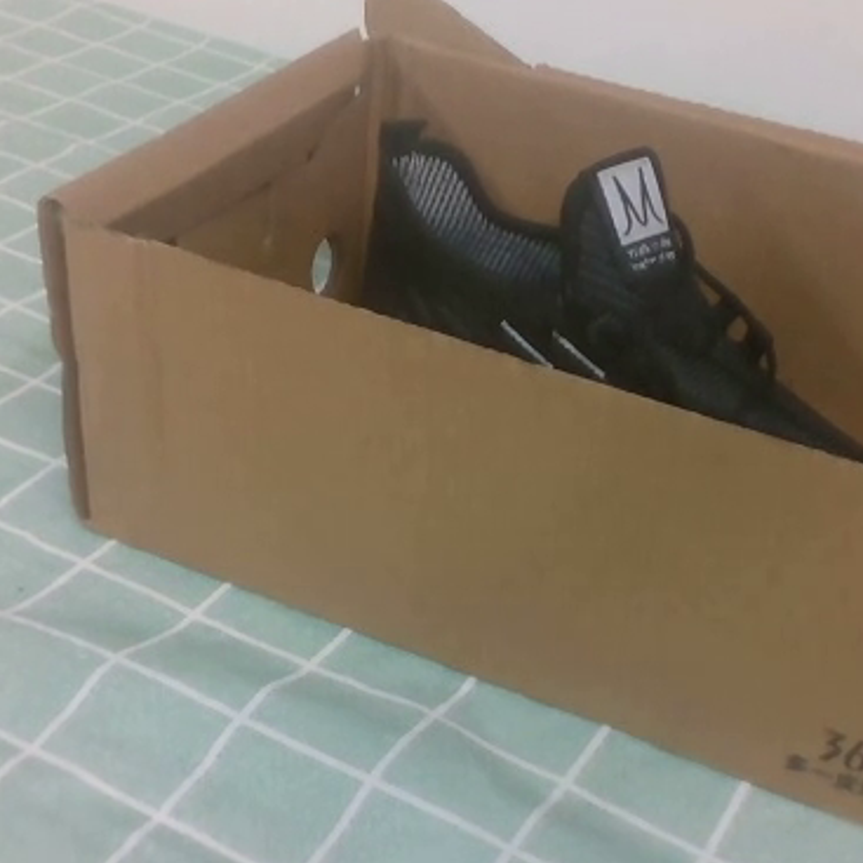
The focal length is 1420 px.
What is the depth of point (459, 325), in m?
0.605
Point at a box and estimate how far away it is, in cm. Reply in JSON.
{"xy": [765, 605], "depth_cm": 45.8}
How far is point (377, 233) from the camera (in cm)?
64.3
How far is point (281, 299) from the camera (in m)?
0.456
